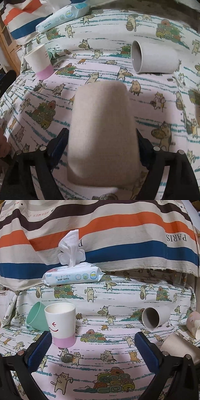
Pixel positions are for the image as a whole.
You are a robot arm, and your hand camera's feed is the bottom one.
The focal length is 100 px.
depth from camera for the cat-print cloth at (92, 356)
Reply in plain English.
=> The depth is 20.4 centimeters.
The surface at (112, 323) is it farther from camera than the surface at (110, 339)?
=> Yes
What is the depth value of the surface at (125, 238)? Reply in plain English.
=> Roughly 32.3 centimeters from the viewpoint.
How far away does the surface at (29, 251) sit from the point where this was shot? Reply in plain English.
=> The surface at (29, 251) sits about 27.1 centimeters away.
